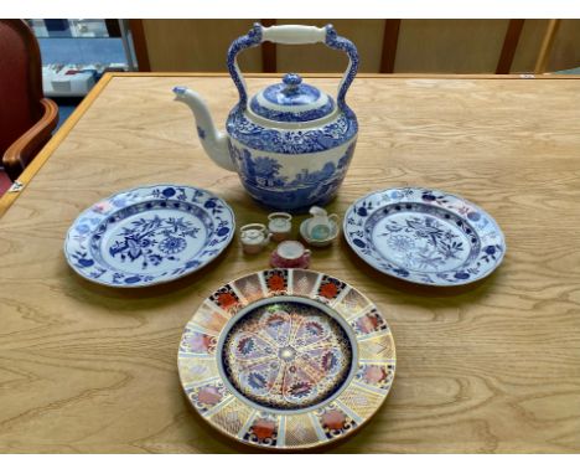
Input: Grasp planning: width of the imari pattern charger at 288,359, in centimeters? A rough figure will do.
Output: 27 centimeters
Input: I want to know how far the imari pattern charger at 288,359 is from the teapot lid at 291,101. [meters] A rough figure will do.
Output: 0.37 meters
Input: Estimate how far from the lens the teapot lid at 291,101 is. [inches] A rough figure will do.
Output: 40 inches
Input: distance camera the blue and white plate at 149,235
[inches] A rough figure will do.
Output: 42 inches
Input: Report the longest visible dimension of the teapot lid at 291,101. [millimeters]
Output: 119 millimeters
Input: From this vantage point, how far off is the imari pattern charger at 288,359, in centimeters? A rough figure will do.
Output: 89 centimeters
